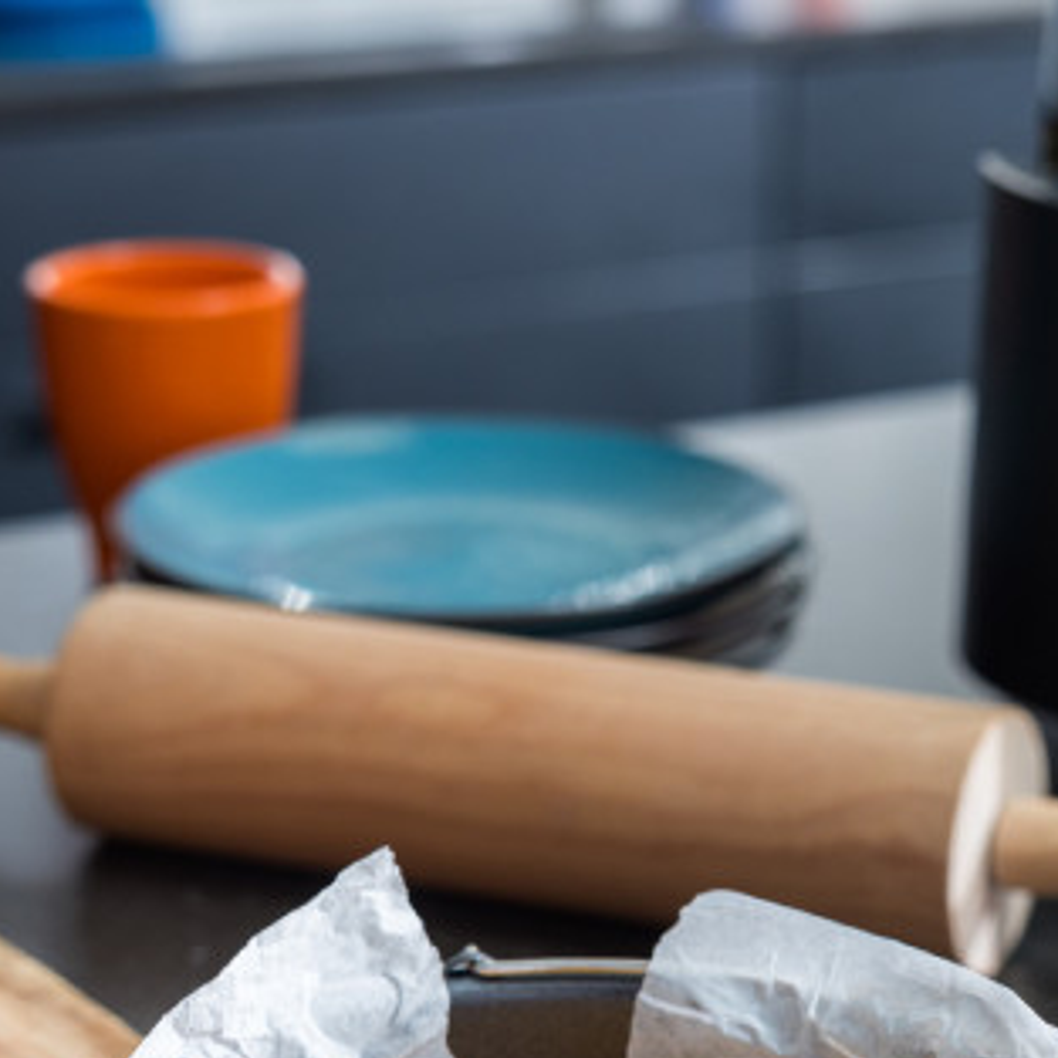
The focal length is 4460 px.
Question: The orange mug near column 160, row 356 is how far from the camera?
A. 0.3 meters B. 2.9 meters C. 1.4 meters D. 0.6 meters
Answer: C.

Question: How far away does the wooden rolling pin near column 572, row 775 sit from the point where this was shot?
A. 1.7 meters B. 4.0 meters C. 2.6 meters D. 1.1 meters
Answer: D.

Question: Quick check: the orange mug near column 160, row 356 wider than 0.2 meters?
A. No B. Yes
Answer: A.

Question: From the camera, how far is the blue ceramic plate near column 458, row 518?
A. 1.3 meters B. 2.1 meters C. 0.9 meters
Answer: A.

